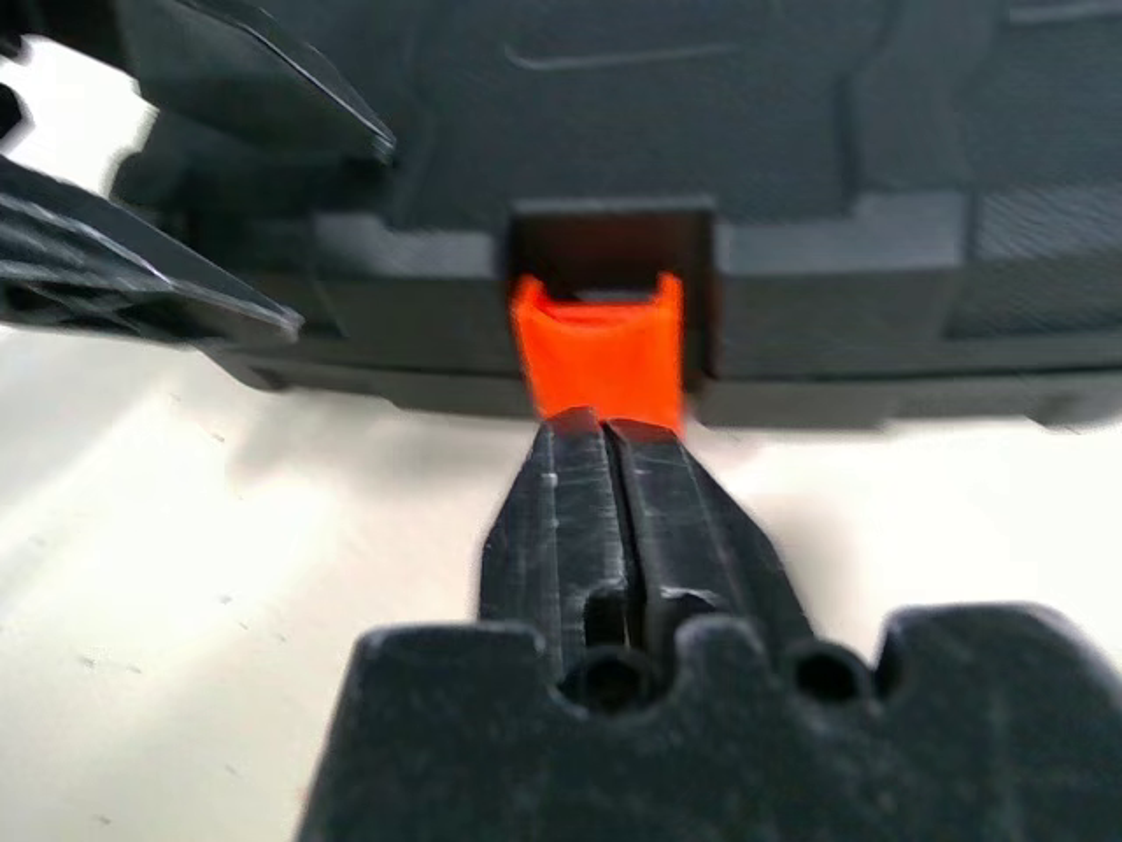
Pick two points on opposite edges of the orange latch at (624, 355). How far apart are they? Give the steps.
Actual size ~ 3.1 cm
Edge pixels: (519, 358), (682, 354)
Size in pixels = sqrt((682 - 519)**2 + (358 - 354)**2) = 163 px
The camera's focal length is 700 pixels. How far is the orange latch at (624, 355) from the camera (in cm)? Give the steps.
Distance = focal length * actual size / size in pixels = 700 * 3.1 / 163 = 13.3 cm
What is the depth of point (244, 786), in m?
0.135
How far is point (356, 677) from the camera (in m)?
0.060
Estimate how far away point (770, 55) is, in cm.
13.4
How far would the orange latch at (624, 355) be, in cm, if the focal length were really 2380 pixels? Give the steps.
Distance = focal length * actual size / size in pixels = 2380 * 3.1 / 163 = 45.3 cm
